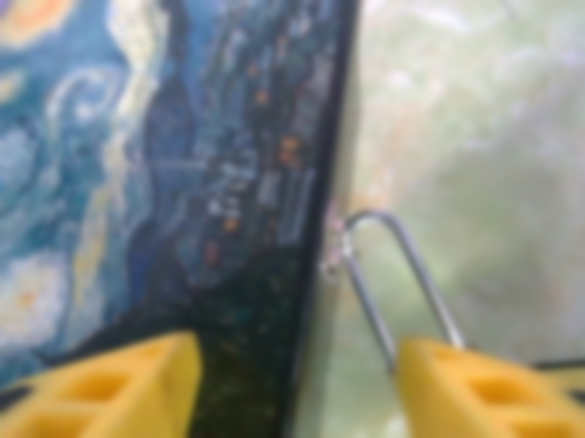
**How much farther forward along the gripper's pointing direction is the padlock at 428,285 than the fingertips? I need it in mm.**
59

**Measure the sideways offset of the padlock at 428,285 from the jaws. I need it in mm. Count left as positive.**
-59

